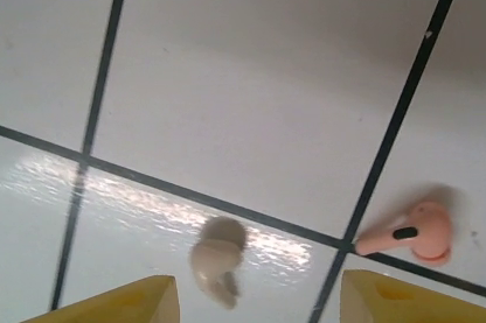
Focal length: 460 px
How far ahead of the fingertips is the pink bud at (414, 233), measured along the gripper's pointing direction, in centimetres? 4.8 centimetres
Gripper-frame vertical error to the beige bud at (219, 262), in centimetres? 4.9 centimetres down
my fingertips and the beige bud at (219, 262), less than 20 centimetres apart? Yes
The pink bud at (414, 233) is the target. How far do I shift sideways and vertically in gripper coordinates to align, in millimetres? 51 millimetres right, 23 millimetres down
